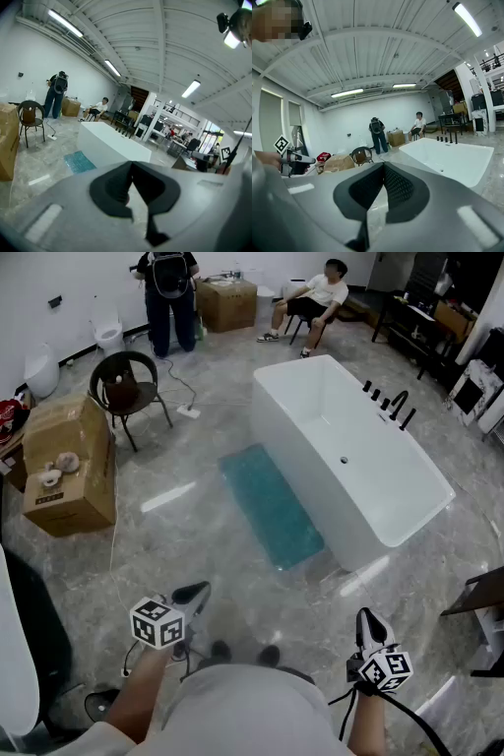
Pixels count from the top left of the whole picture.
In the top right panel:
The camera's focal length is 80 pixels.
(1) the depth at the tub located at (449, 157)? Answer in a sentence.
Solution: Along the camera's viewing axis, the tub located at (449, 157) is 92 centimeters out.
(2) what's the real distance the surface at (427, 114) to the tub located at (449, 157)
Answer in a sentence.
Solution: The distance of the surface at (427, 114) from the tub located at (449, 157) is about 409 centimeters.
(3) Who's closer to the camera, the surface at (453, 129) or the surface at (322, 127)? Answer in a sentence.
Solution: The surface at (453, 129) and the surface at (322, 127) differ in depth, and the closer of them is the surface at (453, 129).
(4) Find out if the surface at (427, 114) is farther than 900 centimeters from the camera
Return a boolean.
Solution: False
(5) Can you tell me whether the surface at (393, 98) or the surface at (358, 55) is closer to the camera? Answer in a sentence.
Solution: In the depth comparison of the surface at (393, 98) and the surface at (358, 55), the closer one is the surface at (358, 55).
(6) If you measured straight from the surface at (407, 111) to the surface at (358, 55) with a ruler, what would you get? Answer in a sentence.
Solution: The real-world distance between the surface at (407, 111) and the surface at (358, 55) is approximately 352 centimeters.
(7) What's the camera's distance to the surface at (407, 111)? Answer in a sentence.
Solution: The estimated depth of the surface at (407, 111) from the camera is 413 centimeters.
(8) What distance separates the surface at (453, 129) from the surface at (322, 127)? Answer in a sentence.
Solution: The direct distance between the surface at (453, 129) and the surface at (322, 127) works out to 572 centimeters.
